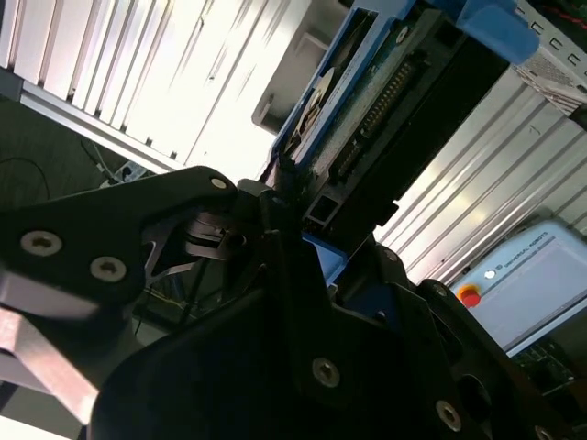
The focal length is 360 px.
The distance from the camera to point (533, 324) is 65.6 cm.
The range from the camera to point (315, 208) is 11.9 cm.
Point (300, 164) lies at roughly 14.8 cm from the camera.
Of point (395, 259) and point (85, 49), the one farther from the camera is point (85, 49).
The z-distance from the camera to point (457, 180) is 55.2 cm.
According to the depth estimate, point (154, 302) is 172.4 cm from the camera.
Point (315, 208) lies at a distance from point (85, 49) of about 50.3 cm.
